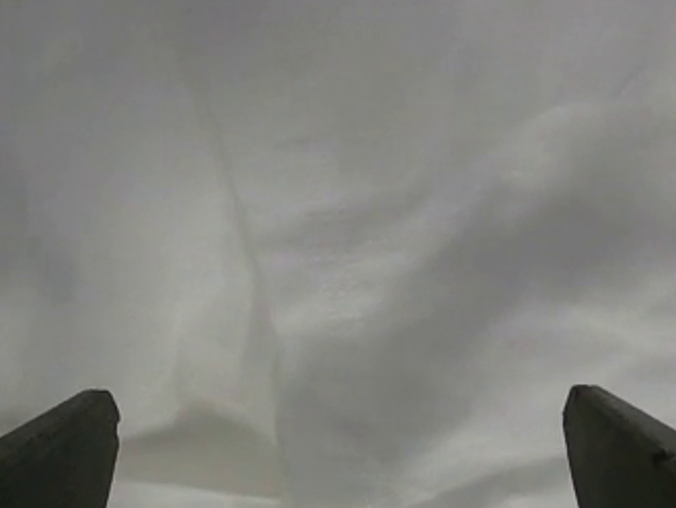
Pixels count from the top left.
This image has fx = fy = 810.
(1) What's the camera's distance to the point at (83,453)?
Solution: roughly 12.8 cm
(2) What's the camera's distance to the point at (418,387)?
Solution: roughly 17.8 cm
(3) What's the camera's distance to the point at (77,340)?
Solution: roughly 18.9 cm
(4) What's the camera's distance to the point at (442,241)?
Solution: roughly 17.6 cm
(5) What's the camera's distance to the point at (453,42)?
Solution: roughly 15.0 cm
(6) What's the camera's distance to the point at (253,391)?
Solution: roughly 20.6 cm
